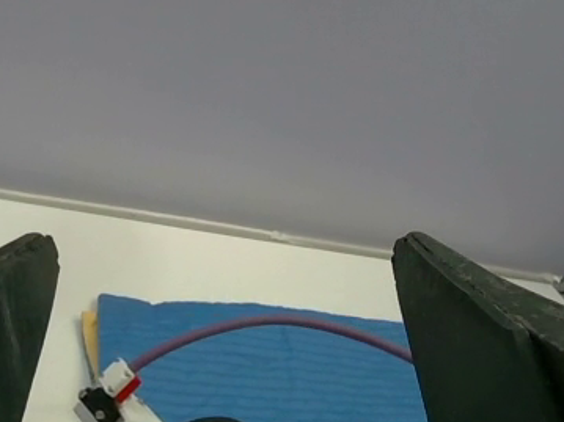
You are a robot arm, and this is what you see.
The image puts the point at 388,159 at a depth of 86.3cm.
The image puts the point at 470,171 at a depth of 91.0cm.
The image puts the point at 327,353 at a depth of 69.2cm.
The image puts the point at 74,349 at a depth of 58.1cm.
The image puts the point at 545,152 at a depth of 91.8cm.
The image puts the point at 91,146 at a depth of 74.9cm.
